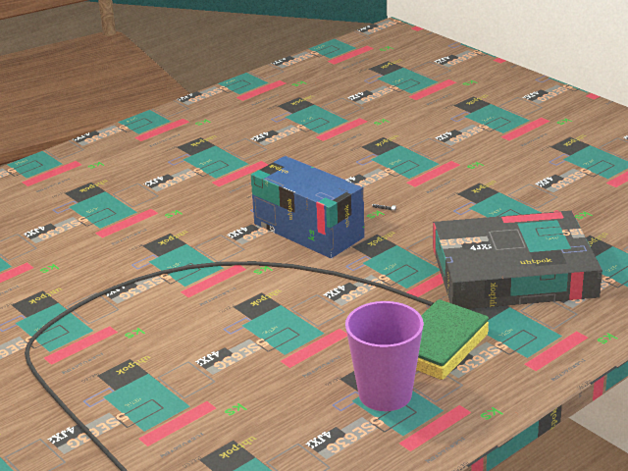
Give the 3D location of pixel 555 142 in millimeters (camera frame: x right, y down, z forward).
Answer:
(348, -133, 1868)

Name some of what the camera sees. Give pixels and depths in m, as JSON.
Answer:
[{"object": "cup", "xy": [389, 363], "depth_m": 1.328}]

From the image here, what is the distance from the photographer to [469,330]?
56.99 inches

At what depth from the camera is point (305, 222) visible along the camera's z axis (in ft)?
5.357

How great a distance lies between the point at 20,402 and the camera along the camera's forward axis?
141.0 cm

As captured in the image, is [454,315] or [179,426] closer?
[179,426]

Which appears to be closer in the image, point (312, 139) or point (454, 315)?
point (454, 315)

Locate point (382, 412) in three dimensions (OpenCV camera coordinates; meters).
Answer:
(0.072, 0.187, 1.371)

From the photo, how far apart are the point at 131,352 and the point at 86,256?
224 mm

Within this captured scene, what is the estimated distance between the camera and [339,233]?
5.324 feet

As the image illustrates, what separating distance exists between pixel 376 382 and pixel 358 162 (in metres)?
0.557

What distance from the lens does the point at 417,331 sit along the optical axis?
1.359 meters

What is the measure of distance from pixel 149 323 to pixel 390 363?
33.7 cm

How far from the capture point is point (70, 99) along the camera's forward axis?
2478 millimetres

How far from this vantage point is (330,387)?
1.411 metres

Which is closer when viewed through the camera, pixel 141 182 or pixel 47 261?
pixel 47 261

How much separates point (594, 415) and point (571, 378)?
91.1 centimetres

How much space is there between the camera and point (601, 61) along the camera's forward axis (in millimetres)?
1961
